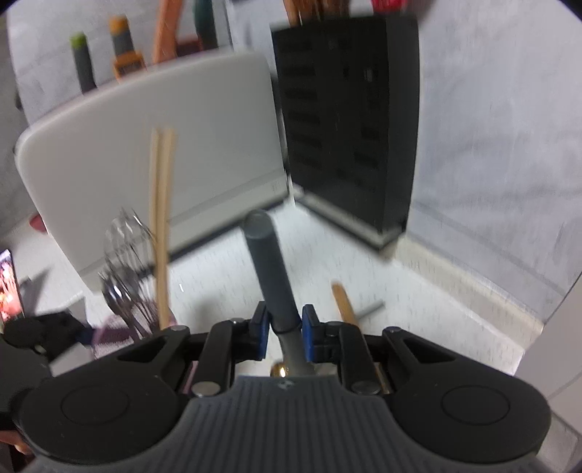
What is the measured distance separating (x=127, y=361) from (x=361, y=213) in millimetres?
273

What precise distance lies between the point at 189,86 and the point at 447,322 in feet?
1.370

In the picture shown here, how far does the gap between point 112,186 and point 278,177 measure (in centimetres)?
26.6

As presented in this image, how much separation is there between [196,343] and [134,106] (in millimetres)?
302

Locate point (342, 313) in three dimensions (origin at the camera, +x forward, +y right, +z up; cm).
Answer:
(28.4, 6.1, -7.4)

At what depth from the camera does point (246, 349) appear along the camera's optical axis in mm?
93

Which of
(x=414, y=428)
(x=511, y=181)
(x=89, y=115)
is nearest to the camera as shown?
(x=414, y=428)

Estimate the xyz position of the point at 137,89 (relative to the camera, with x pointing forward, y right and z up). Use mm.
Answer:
(247, -176, 183)

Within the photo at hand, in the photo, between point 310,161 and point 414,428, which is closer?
point 414,428

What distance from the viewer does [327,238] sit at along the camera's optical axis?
1.306ft

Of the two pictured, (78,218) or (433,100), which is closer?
(433,100)

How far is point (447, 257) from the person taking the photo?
277 millimetres

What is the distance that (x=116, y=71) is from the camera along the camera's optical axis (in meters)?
0.248

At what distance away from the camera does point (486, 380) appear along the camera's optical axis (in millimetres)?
49

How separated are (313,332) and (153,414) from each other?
0.225 ft

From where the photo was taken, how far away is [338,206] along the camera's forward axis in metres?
0.324

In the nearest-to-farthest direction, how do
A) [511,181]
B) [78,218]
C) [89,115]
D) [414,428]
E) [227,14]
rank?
1. [414,428]
2. [511,181]
3. [89,115]
4. [78,218]
5. [227,14]

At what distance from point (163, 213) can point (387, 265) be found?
0.277 meters

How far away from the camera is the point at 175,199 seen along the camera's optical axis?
0.357 metres

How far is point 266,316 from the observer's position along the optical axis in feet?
0.406

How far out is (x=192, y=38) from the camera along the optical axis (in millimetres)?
272

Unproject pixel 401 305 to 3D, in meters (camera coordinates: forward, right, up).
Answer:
(0.290, 0.132, -0.070)
